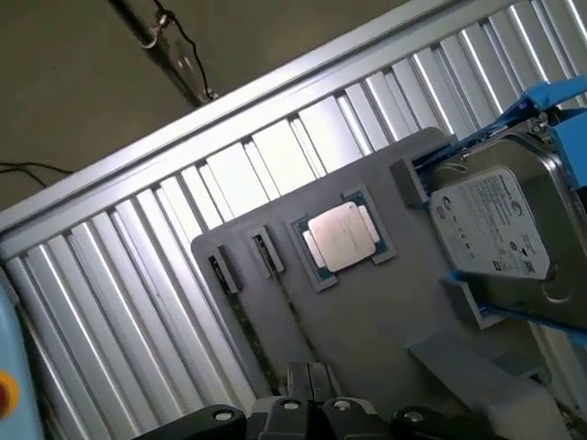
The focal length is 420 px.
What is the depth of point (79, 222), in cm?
32.8
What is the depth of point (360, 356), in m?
0.314
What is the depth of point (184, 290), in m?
0.327
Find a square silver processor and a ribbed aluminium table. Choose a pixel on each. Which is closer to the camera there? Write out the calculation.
Square silver processor: pixel (339, 237), depth ≈ 29.7 cm
Ribbed aluminium table: pixel (130, 305), depth ≈ 32.9 cm
Depths: 29.7 < 32.9
Closer to the camera: square silver processor
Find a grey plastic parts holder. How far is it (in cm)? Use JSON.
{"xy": [382, 317], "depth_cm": 31.2}
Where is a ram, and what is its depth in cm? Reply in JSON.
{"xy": [289, 317], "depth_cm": 31.5}
